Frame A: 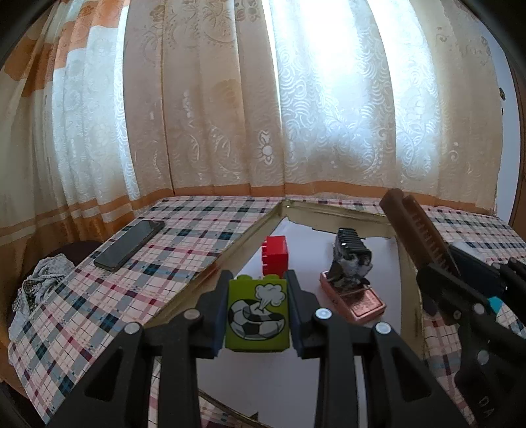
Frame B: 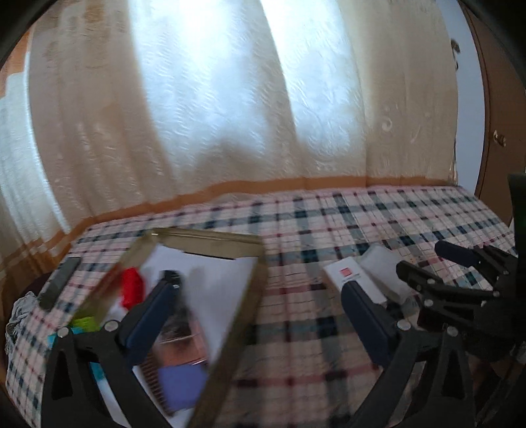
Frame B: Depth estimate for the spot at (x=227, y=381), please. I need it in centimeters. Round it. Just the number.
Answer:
13
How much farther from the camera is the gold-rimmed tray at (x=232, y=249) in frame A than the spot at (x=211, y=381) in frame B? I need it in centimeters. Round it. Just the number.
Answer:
11
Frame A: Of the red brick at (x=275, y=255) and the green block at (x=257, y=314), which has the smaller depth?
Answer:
green block
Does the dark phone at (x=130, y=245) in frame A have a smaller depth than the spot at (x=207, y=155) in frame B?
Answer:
Yep
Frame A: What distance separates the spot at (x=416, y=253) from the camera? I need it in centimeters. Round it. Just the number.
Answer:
9
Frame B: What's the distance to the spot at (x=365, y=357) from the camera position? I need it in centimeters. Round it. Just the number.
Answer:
14
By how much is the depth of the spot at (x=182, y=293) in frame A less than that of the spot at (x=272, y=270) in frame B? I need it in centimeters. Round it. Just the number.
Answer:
10
